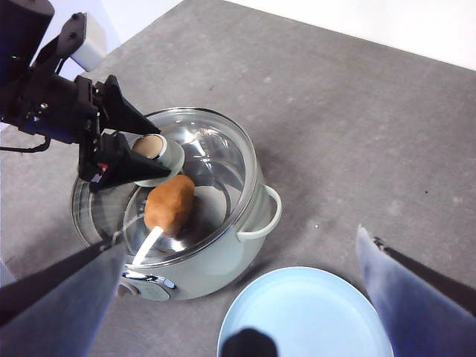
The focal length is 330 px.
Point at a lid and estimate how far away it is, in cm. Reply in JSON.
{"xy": [224, 159], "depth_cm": 48.8}
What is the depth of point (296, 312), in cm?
42.9
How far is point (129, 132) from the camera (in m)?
0.39
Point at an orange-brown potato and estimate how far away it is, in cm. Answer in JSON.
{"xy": [169, 204], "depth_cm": 43.4}
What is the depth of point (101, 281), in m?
0.11
